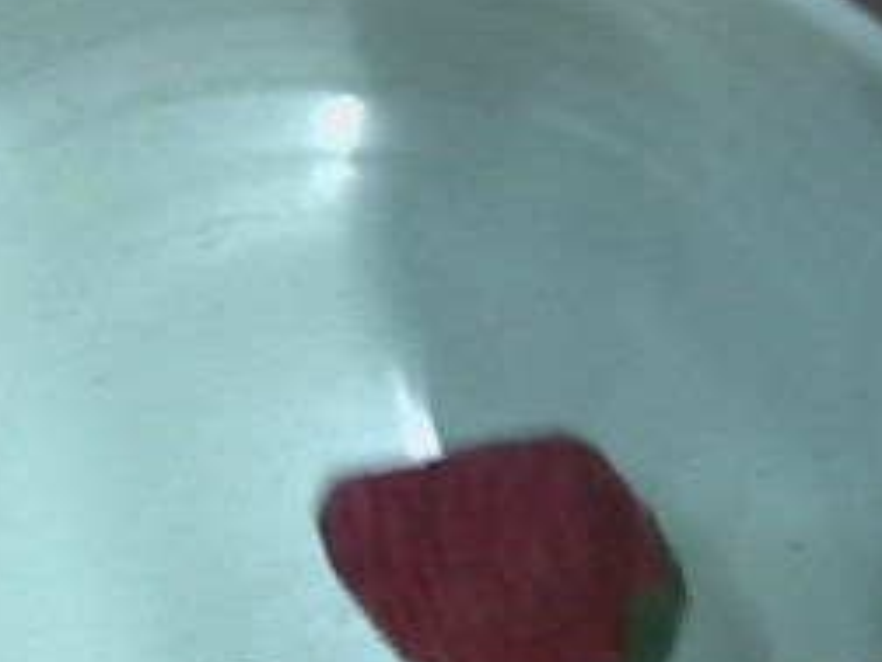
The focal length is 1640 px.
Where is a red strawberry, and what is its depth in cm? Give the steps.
Position in the image: (509, 565)
Edges: (379, 630), (645, 513)
Size in pixels = √((645 - 379)² + (630 - 513)²) = 291 px
True size ≈ 3.3 cm
Depth = focal length · true size / size in pixels = 1640 · 3.3 / 291 = 18.6 cm
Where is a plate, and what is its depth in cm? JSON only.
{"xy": [152, 176], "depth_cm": 18.2}
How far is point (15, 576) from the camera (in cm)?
20.8
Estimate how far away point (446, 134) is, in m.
0.173
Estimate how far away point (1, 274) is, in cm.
19.0
